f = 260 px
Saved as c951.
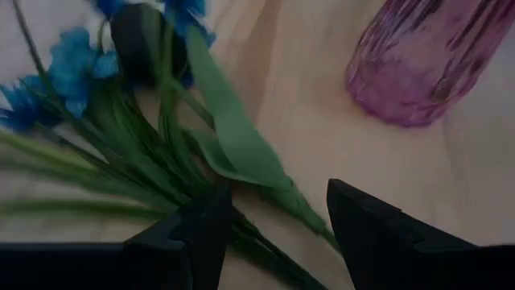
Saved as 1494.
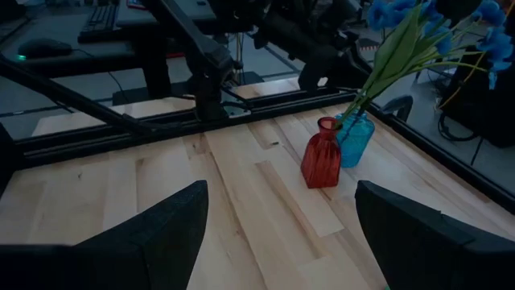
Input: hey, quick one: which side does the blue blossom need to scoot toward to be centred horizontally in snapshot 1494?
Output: Left.
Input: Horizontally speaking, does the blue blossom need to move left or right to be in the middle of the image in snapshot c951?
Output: Right.
